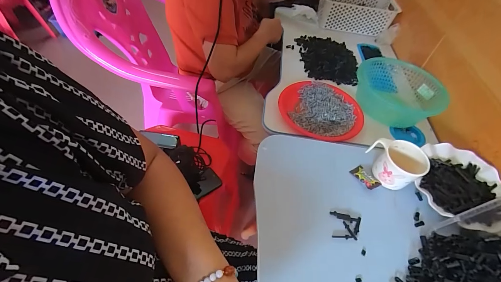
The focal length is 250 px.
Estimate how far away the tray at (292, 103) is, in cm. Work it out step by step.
Edges: (278, 100), (364, 122)
True size ≈ 24.6 cm
Size in the image = sqrt((364 - 278)^2 + (122 - 100)^2) = 89 px
Distance = focal length * true size / size in the image = 250 * 24.6 / 89 = 69.1 cm
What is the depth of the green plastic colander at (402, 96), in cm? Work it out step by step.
Edges: (355, 95), (449, 95)
True size ≈ 27.0 cm
Size in the image = 449 - 355 = 94 px
Distance = focal length * true size / size in the image = 250 * 27.0 / 94 = 71.8 cm
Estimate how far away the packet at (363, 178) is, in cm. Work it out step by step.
Edges: (354, 168), (375, 187)
True size ≈ 5.7 cm
Size in the image = sqrt((375 - 354)^2 + (187 - 168)^2) = 28 px
Distance = focal length * true size / size in the image = 250 * 5.7 / 28 = 50.9 cm
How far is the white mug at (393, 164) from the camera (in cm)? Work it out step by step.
Edges: (373, 176), (420, 148)
True size ≈ 10.4 cm
Size in the image = sqrt((420 - 373)^2 + (176 - 148)^2) = 55 px
Distance = focal length * true size / size in the image = 250 * 10.4 / 55 = 47.3 cm
